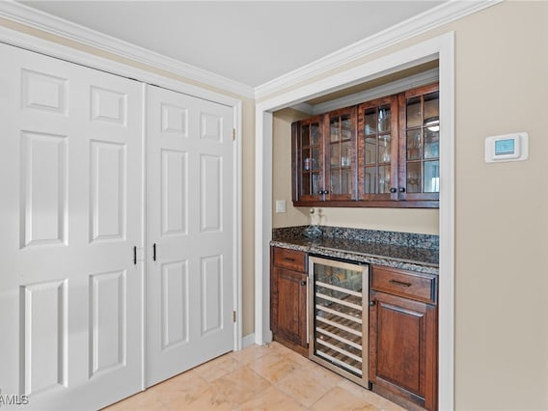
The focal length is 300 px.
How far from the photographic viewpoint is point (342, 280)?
2261 millimetres

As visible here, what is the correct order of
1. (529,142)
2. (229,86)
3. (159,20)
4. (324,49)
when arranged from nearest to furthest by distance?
(529,142) < (159,20) < (324,49) < (229,86)

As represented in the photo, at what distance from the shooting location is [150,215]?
2114 millimetres

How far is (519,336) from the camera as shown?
4.75 ft

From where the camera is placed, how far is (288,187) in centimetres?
306

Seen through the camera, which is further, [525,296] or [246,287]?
[246,287]

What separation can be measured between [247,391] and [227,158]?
1.76m

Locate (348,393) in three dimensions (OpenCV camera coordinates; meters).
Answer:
(0.51, 1.27, 2.06)

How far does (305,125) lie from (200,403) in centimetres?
242

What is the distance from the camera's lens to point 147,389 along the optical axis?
209cm

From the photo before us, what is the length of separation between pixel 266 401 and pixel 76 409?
1.15 meters

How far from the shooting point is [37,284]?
1.67 metres

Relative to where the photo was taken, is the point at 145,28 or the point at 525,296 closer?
the point at 525,296

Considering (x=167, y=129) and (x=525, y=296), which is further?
(x=167, y=129)

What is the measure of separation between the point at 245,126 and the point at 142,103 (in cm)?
92

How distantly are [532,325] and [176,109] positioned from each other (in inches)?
96.3

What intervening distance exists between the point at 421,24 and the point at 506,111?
0.68m

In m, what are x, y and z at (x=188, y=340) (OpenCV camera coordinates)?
(-0.66, 1.04, 2.34)

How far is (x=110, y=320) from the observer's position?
76.0 inches

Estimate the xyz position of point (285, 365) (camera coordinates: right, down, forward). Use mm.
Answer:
(87, 1270, 2406)

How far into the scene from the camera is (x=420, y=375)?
5.85 feet

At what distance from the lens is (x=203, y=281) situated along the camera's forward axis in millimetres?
2428

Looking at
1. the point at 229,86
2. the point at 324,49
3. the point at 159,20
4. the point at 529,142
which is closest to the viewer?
the point at 529,142
